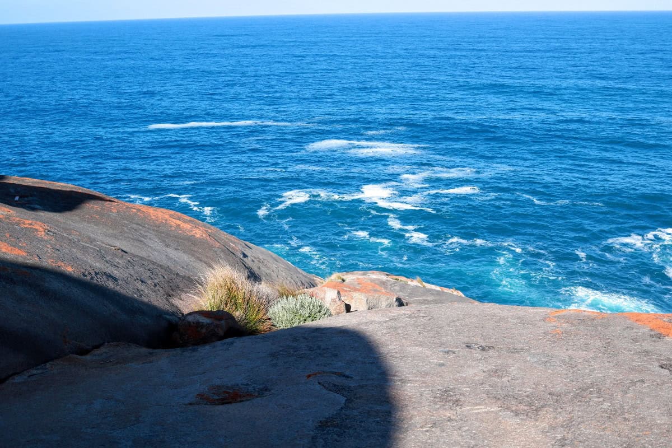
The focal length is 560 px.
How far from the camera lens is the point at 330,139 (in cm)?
7325

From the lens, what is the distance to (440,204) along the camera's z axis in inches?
2046

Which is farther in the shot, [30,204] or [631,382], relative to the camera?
[30,204]

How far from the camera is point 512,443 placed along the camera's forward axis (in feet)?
19.2

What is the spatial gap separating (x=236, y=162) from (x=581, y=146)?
40.9 metres

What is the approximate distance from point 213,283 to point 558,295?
3115cm

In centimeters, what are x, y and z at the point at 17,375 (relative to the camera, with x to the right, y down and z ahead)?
(-457, 217, 801)

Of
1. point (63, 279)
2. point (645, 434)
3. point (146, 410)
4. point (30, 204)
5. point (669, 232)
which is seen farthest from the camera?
point (669, 232)

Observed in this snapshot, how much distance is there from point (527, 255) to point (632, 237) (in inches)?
369

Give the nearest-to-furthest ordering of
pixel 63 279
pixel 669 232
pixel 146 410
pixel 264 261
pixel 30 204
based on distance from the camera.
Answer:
pixel 146 410 → pixel 63 279 → pixel 30 204 → pixel 264 261 → pixel 669 232

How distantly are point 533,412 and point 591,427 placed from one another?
2.05 ft

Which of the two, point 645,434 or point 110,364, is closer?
point 645,434

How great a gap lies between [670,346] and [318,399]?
5261 mm

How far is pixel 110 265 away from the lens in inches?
491

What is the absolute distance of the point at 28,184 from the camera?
17.3 meters

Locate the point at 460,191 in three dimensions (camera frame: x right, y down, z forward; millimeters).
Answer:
(12204, -3223, 55000)

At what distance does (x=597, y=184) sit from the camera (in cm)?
5491

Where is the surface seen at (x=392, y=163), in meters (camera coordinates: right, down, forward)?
(6.41, -6.85, 63.00)

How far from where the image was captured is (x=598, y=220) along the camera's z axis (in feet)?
157

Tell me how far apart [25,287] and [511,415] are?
8.20 meters

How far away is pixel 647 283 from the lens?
39.5 metres

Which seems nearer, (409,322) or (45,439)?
(45,439)

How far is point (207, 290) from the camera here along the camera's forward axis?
13.1 meters
